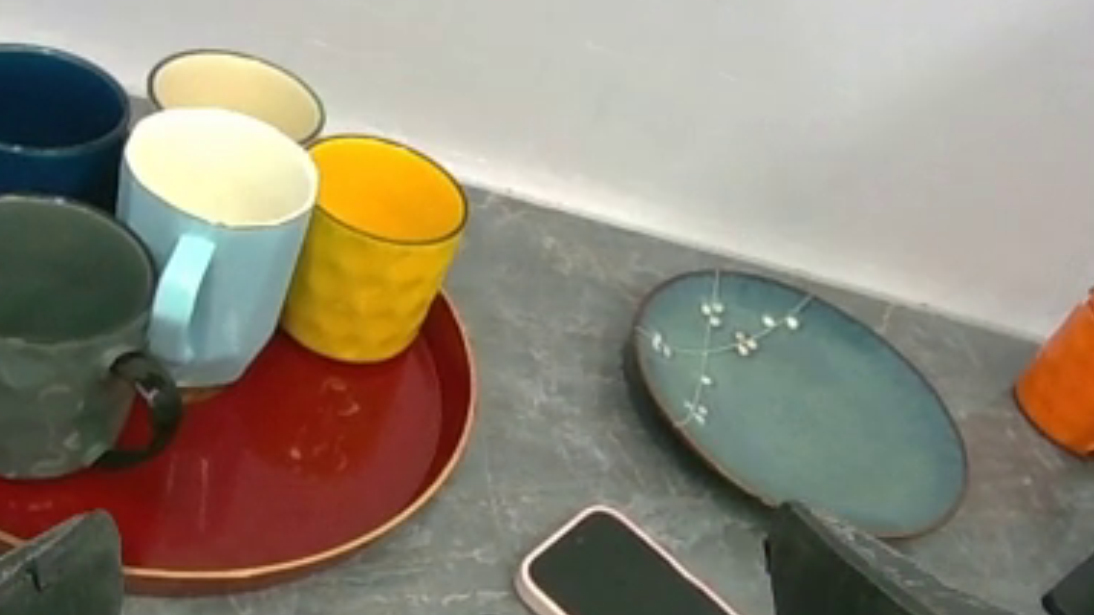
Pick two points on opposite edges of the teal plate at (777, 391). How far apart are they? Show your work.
Actual size ≈ 20.7 cm
Opposite edges: (641, 310), (958, 500)
Size in the image = √((958 − 641)² + (500 − 310)²) = 370 px
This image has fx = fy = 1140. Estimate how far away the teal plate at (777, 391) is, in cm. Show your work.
Depth = focal length × actual size / size in the image = 1140 × 20.7 / 370 = 63.8 cm
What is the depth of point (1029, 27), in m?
0.717
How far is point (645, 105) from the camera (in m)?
0.750
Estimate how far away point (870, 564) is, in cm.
11.8
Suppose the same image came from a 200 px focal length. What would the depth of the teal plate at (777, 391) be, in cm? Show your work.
Depth = focal length × actual size / size in the image = 200 × 20.7 / 370 = 11.2 cm
